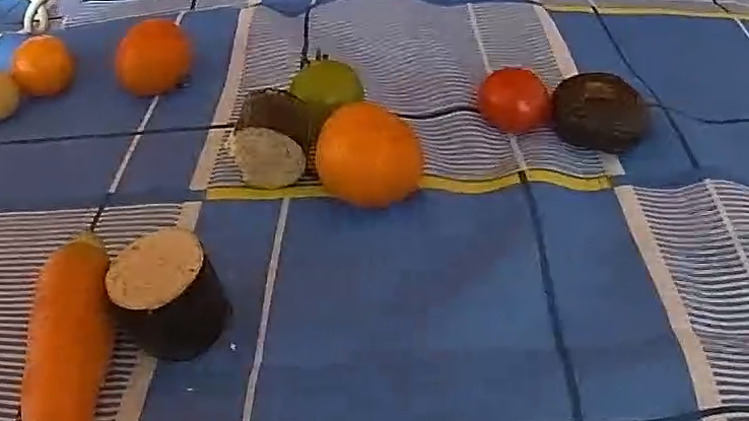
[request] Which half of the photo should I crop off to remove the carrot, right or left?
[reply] Left
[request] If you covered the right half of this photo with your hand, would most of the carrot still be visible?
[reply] Yes
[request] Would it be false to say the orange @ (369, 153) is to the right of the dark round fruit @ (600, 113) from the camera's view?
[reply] Yes
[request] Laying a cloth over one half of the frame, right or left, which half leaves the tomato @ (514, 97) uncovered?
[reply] Left
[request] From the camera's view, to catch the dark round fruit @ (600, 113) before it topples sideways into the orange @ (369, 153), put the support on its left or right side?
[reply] Left
